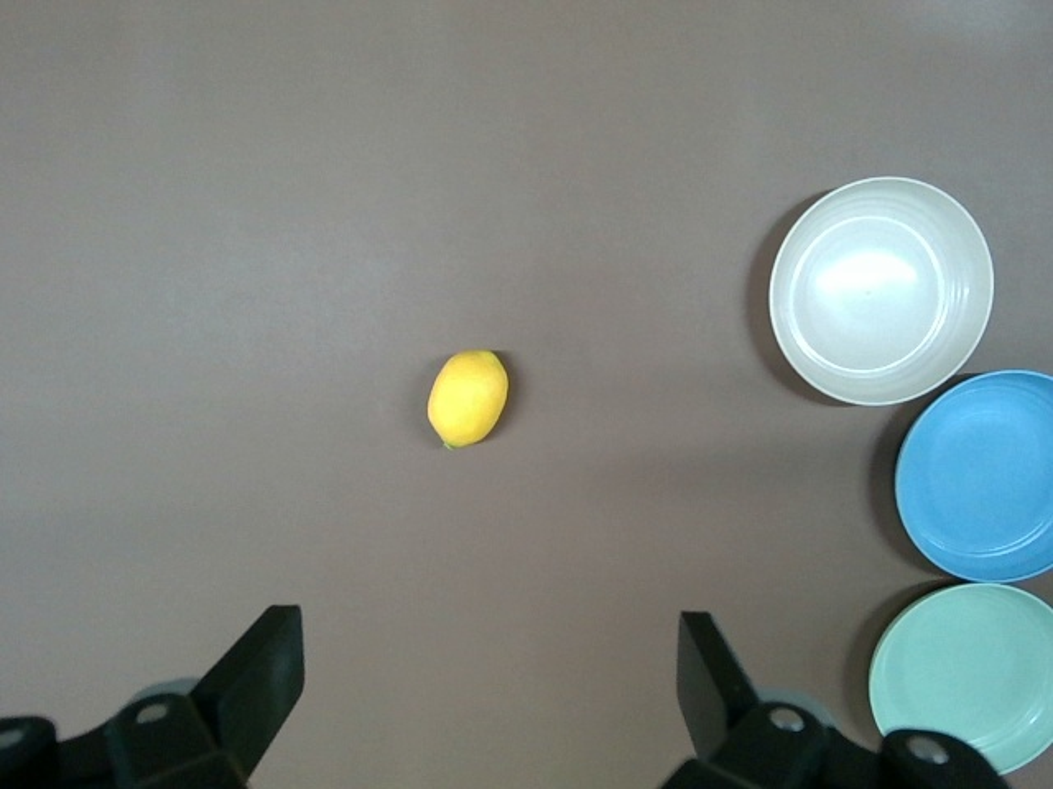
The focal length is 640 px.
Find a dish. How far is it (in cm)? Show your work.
Pixel: (882, 275)
Opposite edges: (881, 178), (881, 403)
Size in the image = 403 − 178 = 225 px
Physical size ≈ 19.7 cm
Depth = focal length × physical size / size in the image = 640 × 19.7 / 225 = 56.0 cm
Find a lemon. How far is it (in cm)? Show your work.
Pixel: (469, 390)
Opposite edges: (468, 350), (468, 444)
Size in the image = 444 − 350 = 94 px
Physical size ≈ 8.0 cm
Depth = focal length × physical size / size in the image = 640 × 8.0 / 94 = 54.5 cm
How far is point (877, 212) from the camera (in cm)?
56.0
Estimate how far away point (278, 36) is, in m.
0.548
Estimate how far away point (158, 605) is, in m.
0.607
